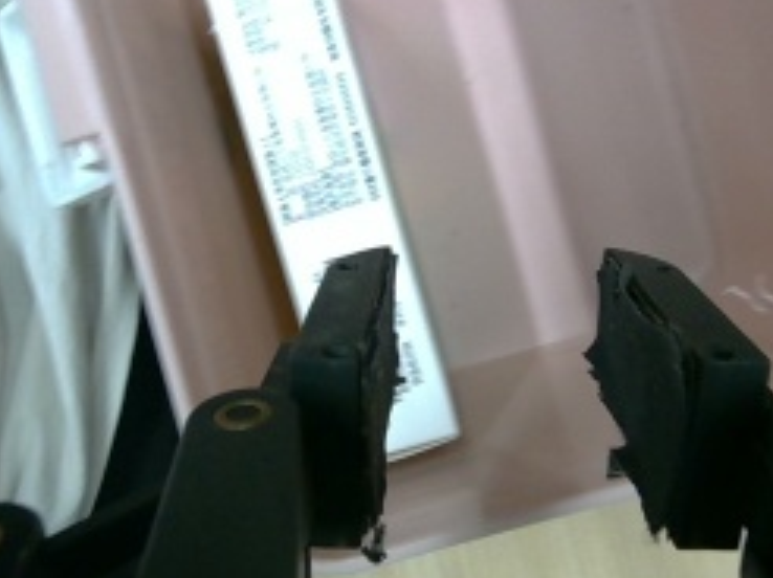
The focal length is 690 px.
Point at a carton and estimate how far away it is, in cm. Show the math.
Pixel: (315, 152)
Endpoints: (257, 184), (378, 148)
Size in the image = √((378 − 257)² + (184 − 148)²) = 126 px
True size ≈ 2.9 cm
Depth = focal length × true size / size in the image = 690 × 2.9 / 126 = 15.9 cm
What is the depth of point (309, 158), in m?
0.156
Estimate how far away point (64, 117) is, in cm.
12.8
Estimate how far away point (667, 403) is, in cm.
7.4
